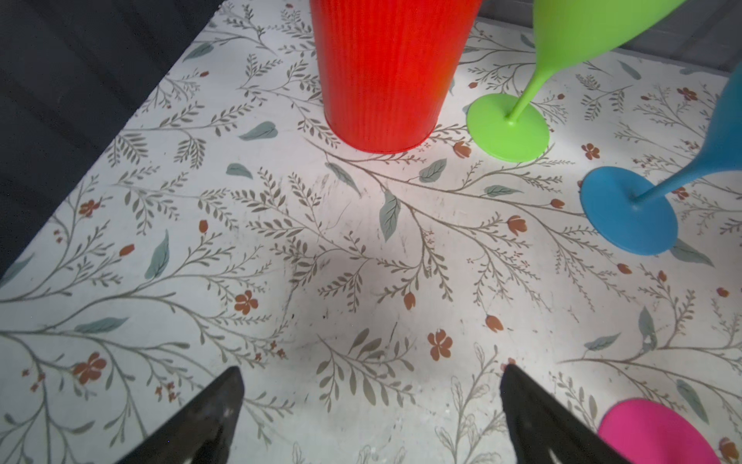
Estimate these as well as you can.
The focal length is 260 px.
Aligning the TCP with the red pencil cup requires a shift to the right.
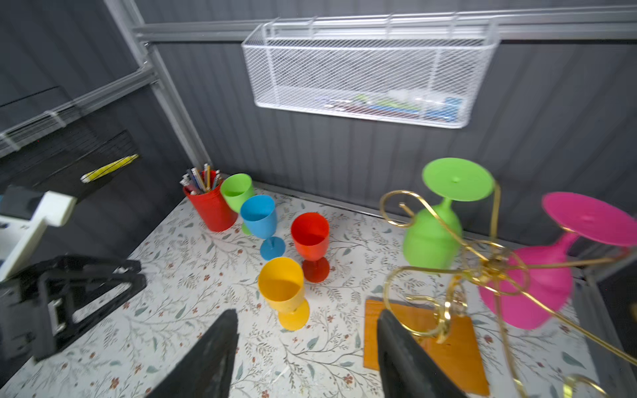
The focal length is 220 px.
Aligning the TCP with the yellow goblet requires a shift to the left.
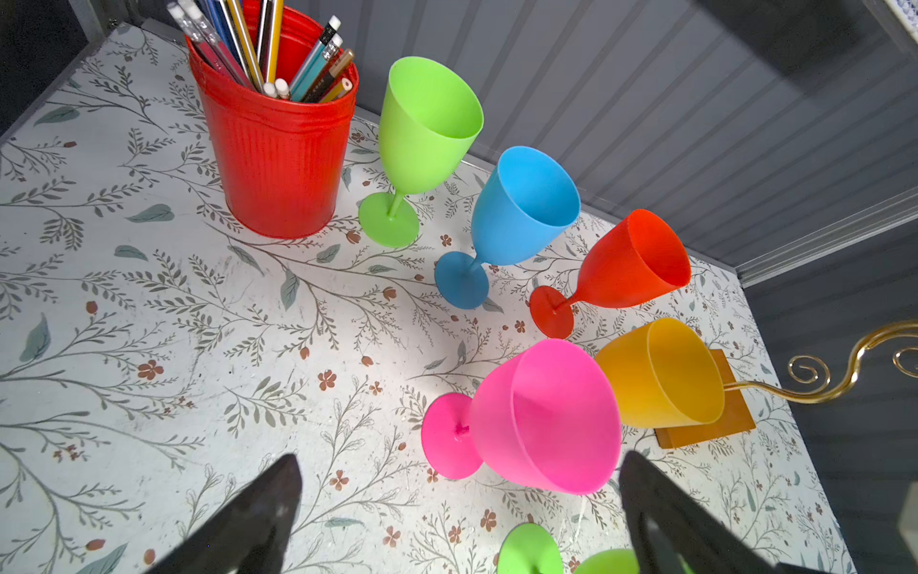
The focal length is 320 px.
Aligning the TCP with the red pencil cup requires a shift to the left.
